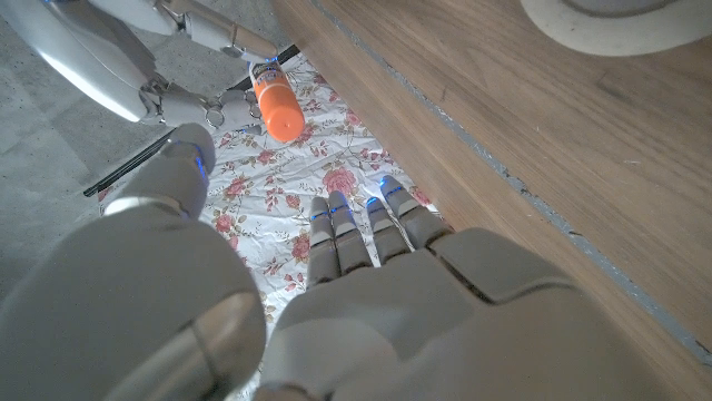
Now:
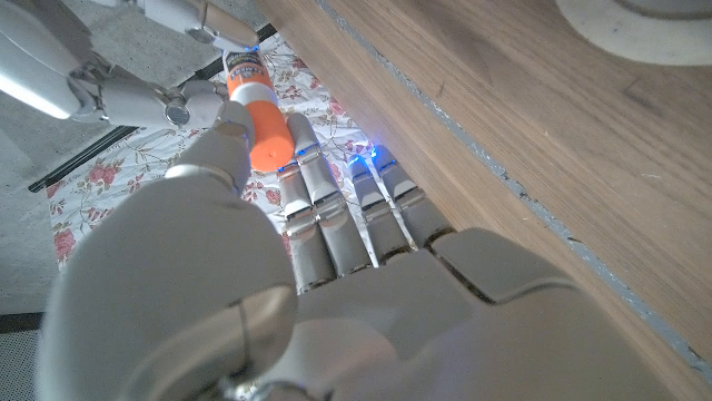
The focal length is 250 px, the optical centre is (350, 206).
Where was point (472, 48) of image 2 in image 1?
[466, 54]
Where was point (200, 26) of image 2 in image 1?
[231, 44]
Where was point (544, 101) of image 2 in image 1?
[532, 98]
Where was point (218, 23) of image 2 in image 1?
[246, 42]
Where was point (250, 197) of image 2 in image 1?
[270, 202]
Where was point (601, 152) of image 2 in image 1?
[586, 142]
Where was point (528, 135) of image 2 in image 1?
[522, 131]
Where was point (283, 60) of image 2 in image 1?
[305, 77]
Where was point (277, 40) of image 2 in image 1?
[300, 59]
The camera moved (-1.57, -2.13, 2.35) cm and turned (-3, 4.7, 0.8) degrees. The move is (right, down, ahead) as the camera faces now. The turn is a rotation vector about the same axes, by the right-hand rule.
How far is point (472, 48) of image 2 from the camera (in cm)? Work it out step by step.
Match in image 1: (466, 54)
Lens distortion: small, but non-square pixels can throw off triangulation
Depth by eye ≈ 21.6 cm
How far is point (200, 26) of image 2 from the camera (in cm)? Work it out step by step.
Match in image 1: (231, 44)
Lens distortion: small, but non-square pixels can throw off triangulation
Depth by eye ≈ 15.0 cm
